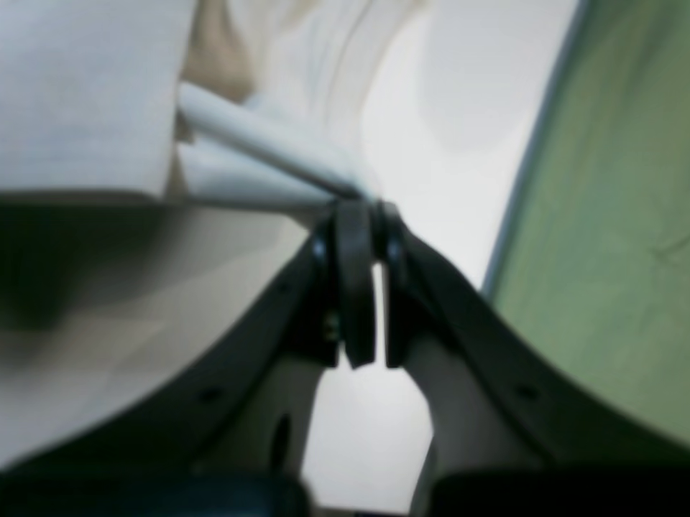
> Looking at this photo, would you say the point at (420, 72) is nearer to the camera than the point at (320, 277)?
Nope
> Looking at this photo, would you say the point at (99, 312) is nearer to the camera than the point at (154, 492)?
Nope
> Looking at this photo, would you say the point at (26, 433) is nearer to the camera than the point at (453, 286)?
Nope
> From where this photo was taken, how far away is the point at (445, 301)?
Roughly 7.8 centimetres
